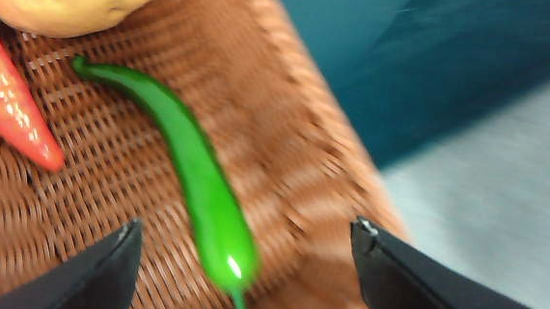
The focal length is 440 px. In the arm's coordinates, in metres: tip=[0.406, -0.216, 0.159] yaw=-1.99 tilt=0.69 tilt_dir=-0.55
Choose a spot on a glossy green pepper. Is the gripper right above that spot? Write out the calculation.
Glossy green pepper: pixel (198, 167)
Spot straight below the gripper: (230, 256)
Gap right in the picture ≈ -0.017 m
Gap up in the picture ≈ 0.046 m
Picture right, in the arm's axes = (cos(yaw), sin(yaw)) = (cos(-1.99), sin(-1.99)) = (-0.407, -0.913)
Picture up, in the arm's axes = (-sin(yaw), cos(yaw)) = (0.913, -0.407)
Move = gap right × picture right + gap up × picture up = -0.017 × (-0.407, -0.913) + 0.046 × (0.913, -0.407) = (0.049, -0.003) m
New position = tip + move = (0.406, -0.216) + (0.049, -0.003) = (0.455, -0.219) m
Length of the move = √(0.049² + (-0.003)²) = 0.049 m
Lined up (within 0.02 m)? 0.049 ≥ 0.02, so no
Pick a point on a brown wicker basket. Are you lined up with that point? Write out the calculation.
Brown wicker basket: pixel (299, 154)
Spot straight below the gripper: (230, 256)
Gap right in the picture ≈ 0.039 m
Gap up in the picture ≈ 0.057 m
Picture right, in the arm's axes = (cos(yaw), sin(yaw)) = (cos(-1.99), sin(-1.99)) = (-0.407, -0.913)
Picture up, in the arm's axes = (-sin(yaw), cos(yaw)) = (0.913, -0.407)
Move = gap right × picture right + gap up × picture up = 0.039 × (-0.407, -0.913) + 0.057 × (0.913, -0.407) = (0.036, -0.059) m
New position = tip + move = (0.406, -0.216) + (0.036, -0.059) = (0.442, -0.275) m
Length of the move = √(0.036² + (-0.059)²) = 0.069 m
Lined up (within 0.02 m)? 0.069 ≥ 0.02, so no
